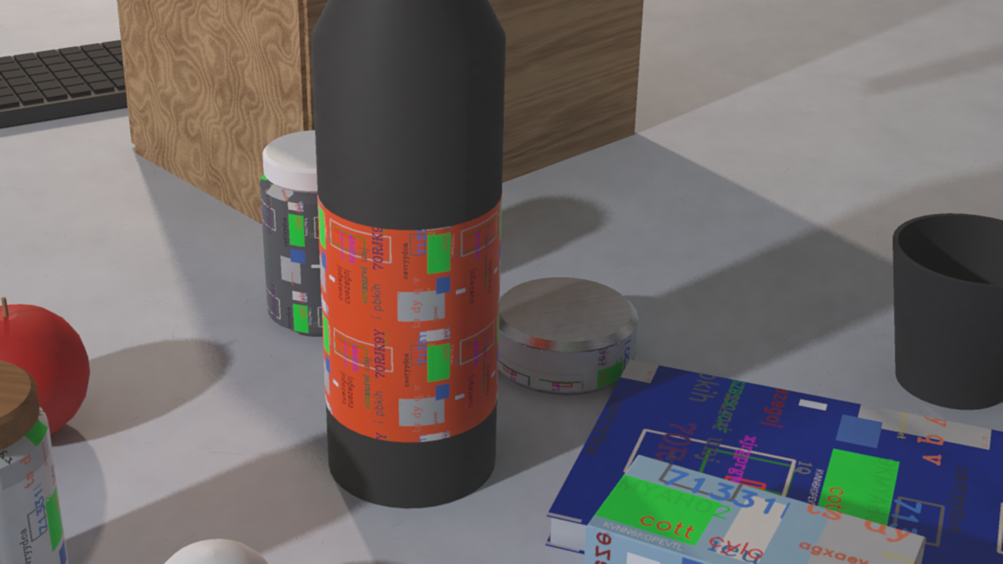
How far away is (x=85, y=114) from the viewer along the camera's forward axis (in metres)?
1.202

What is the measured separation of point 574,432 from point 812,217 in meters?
0.334

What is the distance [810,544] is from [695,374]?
0.748 feet

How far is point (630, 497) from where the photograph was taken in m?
0.639

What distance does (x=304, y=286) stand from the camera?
874 millimetres

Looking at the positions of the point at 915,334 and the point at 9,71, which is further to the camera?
the point at 9,71

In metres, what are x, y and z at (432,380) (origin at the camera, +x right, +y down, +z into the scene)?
(-0.033, 0.047, 0.715)

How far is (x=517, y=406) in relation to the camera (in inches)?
32.83

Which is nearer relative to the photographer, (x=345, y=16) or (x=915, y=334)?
(x=345, y=16)

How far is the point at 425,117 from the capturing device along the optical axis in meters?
0.651

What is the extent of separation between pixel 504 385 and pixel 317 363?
0.363 feet

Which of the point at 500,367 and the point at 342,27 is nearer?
the point at 342,27

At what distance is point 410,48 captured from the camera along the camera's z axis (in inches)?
25.16

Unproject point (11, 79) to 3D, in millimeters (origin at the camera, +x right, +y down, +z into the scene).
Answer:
(-401, -166, 1222)

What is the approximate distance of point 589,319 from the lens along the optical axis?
85.2 centimetres

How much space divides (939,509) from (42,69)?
2.755 feet

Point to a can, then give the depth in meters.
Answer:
(565, 335), 0.834 meters

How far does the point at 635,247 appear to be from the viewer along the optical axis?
3.323 ft
